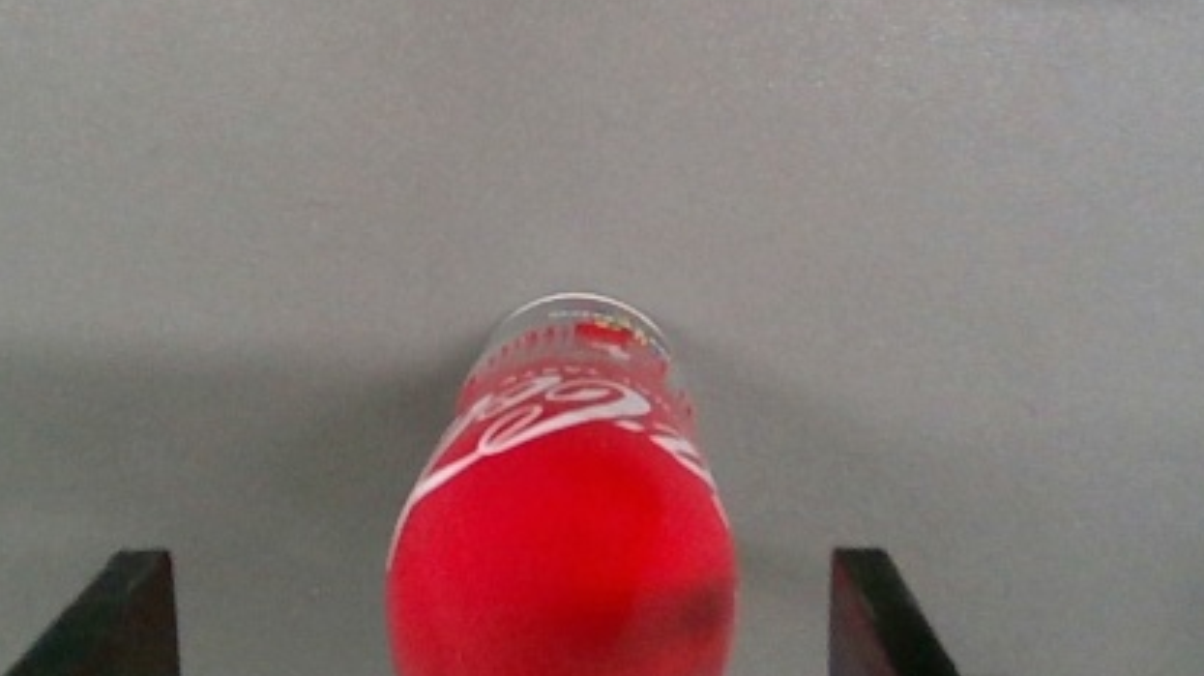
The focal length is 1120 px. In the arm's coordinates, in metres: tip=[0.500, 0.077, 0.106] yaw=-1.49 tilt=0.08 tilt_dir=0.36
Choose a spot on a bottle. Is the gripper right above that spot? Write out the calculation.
Bottle: at (564, 607)
Where the gripper would land: (492, 570)
Gap right in the picture ≈ 0.010 m
Gap up in the picture ≈ 0.002 m
Picture right, in the arm's axes = (cos(yaw), sin(yaw)) = (cos(-1.49), sin(-1.49)) = (0.081, -0.997)
Picture up, in the arm's axes = (-sin(yaw), cos(yaw)) = (0.997, 0.081)
Move = gap right · picture right + gap up · picture up = 0.010 · (0.081, -0.997) + 0.002 · (0.997, 0.081) = (0.003, -0.010) m
New position = tip + move = (0.500, 0.077) + (0.003, -0.010) = (0.503, 0.067) m
Distance to move = √(0.003² + (-0.010)²) = 0.010 m
Lined up (within 0.02 m)? 0.010 < 0.02, so yes
